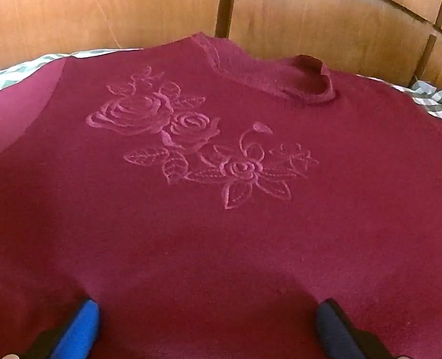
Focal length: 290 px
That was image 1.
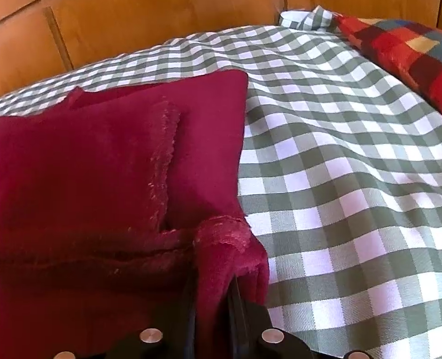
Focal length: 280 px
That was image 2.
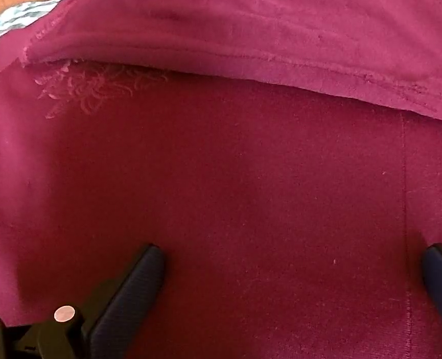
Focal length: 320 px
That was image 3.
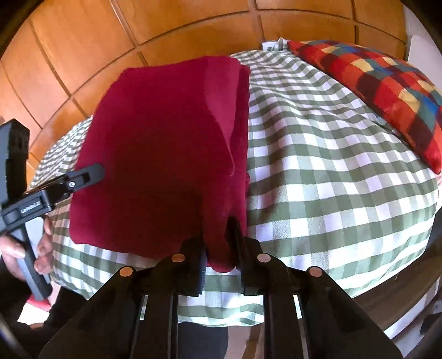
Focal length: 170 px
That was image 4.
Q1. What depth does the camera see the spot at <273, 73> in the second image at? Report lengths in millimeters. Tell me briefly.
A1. 276 millimetres, roughly.

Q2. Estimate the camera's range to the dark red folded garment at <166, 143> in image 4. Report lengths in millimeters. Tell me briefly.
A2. Roughly 151 millimetres from the viewpoint.

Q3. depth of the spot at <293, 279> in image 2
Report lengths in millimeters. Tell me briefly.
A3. Maybe 127 millimetres.

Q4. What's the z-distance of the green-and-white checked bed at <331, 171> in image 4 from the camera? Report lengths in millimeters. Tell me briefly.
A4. Depth: 136 millimetres.

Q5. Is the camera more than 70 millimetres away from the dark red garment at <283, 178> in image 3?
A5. Yep.

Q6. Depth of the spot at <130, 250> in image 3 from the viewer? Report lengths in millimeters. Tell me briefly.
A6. Roughly 121 millimetres from the viewpoint.

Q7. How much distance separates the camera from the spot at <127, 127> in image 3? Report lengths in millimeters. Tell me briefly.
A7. About 153 millimetres from the camera.

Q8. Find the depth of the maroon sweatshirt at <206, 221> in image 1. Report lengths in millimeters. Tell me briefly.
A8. 128 millimetres or so.

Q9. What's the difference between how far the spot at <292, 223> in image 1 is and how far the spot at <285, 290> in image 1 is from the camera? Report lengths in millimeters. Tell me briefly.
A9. 23 millimetres more distance.

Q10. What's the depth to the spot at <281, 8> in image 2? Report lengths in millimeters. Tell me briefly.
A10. Its depth is about 423 millimetres.

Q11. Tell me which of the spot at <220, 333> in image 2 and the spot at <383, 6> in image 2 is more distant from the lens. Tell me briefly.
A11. The spot at <383, 6> in image 2 is more distant.

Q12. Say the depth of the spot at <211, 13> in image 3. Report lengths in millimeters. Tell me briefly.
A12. 160 millimetres, roughly.

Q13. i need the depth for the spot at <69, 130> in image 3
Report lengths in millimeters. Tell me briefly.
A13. Somewhere near 161 millimetres.

